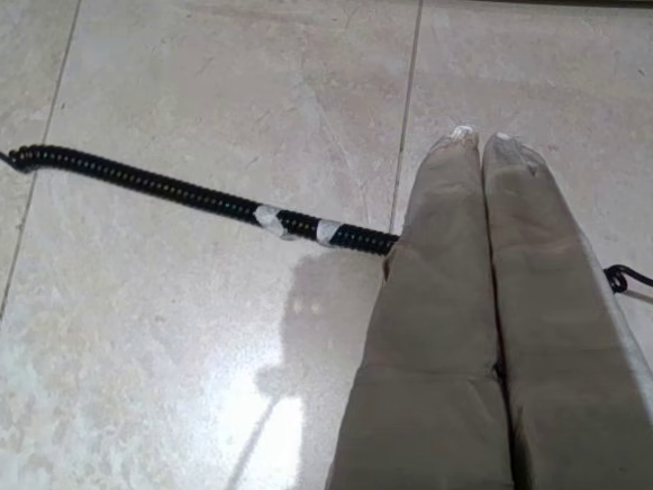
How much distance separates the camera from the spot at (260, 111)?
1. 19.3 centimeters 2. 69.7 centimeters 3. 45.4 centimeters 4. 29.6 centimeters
2. 69.7 centimeters

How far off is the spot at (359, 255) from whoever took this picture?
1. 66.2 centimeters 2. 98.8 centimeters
1. 66.2 centimeters

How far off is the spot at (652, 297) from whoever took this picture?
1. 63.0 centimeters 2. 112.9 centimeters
1. 63.0 centimeters

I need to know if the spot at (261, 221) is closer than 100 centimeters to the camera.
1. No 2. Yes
2. Yes

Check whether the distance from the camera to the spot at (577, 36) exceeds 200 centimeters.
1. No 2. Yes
1. No

